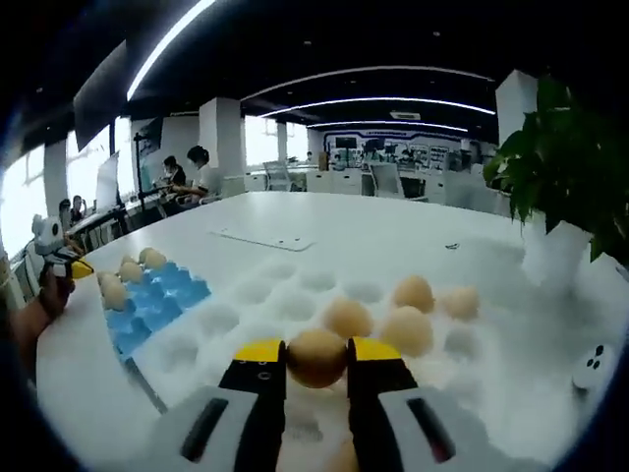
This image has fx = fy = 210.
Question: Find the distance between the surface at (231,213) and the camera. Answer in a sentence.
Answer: Along the camera's viewing axis, the surface at (231,213) is 0.432 m out.

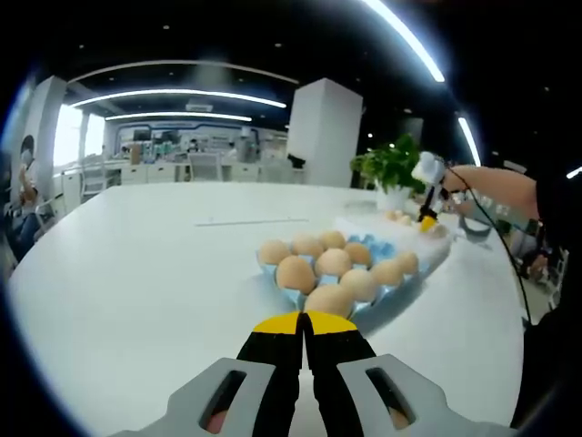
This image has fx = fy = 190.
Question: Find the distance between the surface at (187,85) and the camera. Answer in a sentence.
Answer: Along the camera's viewing axis, the surface at (187,85) is 2.942 m out.

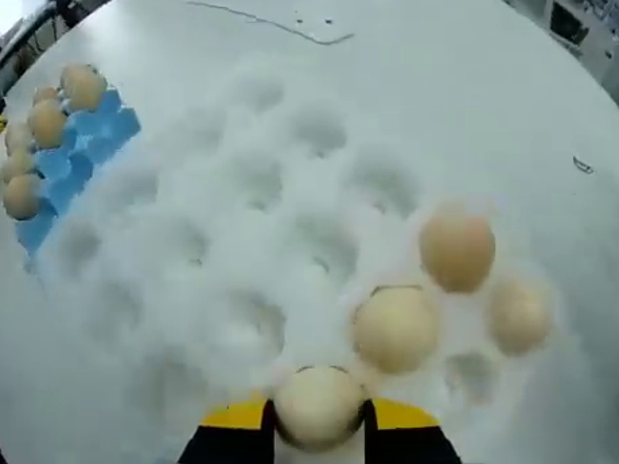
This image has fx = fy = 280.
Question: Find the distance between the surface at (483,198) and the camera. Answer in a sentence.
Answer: Along the camera's viewing axis, the surface at (483,198) is 0.178 m out.

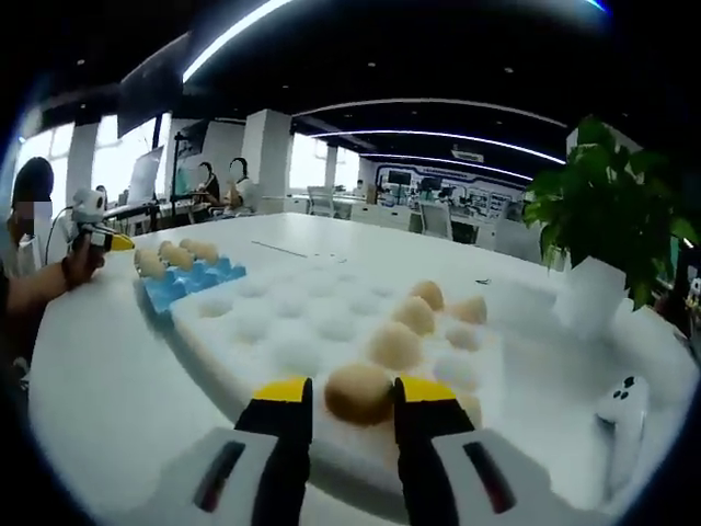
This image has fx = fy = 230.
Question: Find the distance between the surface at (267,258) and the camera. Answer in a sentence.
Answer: Along the camera's viewing axis, the surface at (267,258) is 0.447 m out.

